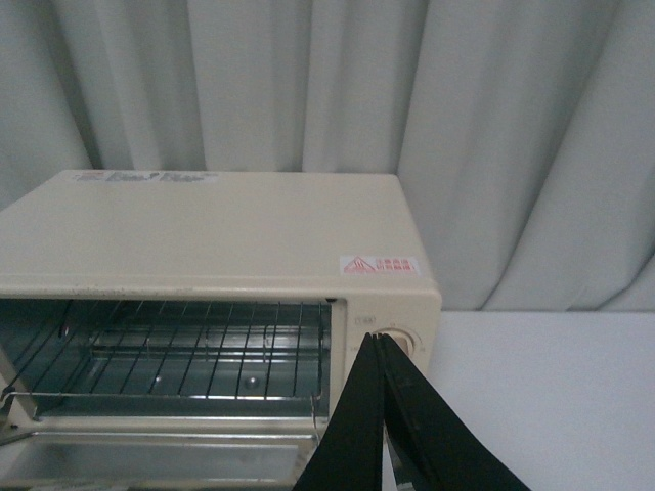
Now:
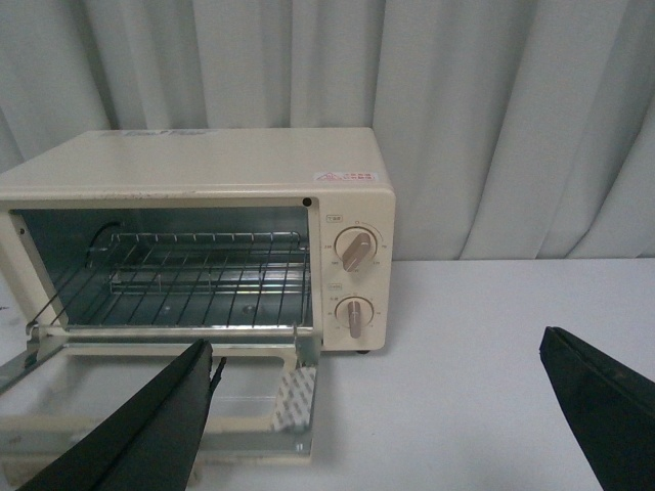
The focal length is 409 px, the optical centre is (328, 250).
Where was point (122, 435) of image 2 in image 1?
on the gripper
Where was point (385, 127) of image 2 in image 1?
[413, 175]
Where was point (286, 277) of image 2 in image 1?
[298, 345]
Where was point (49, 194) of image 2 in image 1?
[6, 287]
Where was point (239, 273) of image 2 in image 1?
[244, 339]
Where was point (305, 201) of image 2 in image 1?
[330, 299]
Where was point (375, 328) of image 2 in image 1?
hidden
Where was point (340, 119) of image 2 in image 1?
[361, 163]
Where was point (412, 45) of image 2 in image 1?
[453, 86]
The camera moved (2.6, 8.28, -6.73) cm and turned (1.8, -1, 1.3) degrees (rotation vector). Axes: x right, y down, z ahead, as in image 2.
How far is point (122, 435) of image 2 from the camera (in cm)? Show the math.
Same point in image 1: it moves with the camera, so can't triangulate
Estimated depth ~ 6.8 cm
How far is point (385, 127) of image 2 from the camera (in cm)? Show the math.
Same point in image 1: (413, 175)
Lens distortion: small
With the camera's turn undone = (413, 175) rotated by (-1.8, 1, -1.3) degrees = (418, 186)
Shift in y = 186 - 127 = 59 px
Pixels from centre = 186 - 250 = -64 px
Depth = (focal length * move down - pixels from centre * move ahead) / shift = (409 * 8.28 - (-64) * (-6.73)) / 59 = (3386.52 - 430.72) / 59 = 2955.8 / 59 = 50.1 cm
